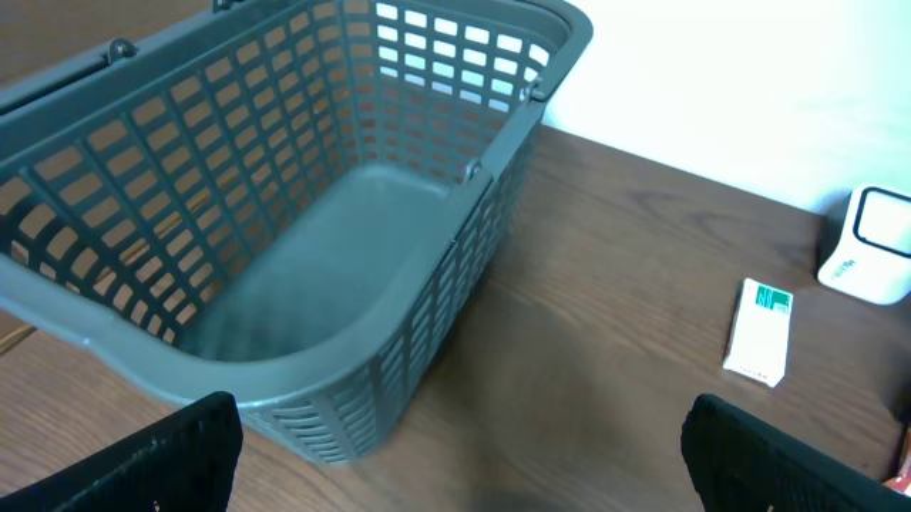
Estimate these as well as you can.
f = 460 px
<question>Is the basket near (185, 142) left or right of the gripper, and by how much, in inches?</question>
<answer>9.5 in to the left.</answer>
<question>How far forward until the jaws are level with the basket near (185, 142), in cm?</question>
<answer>33.7 cm.</answer>
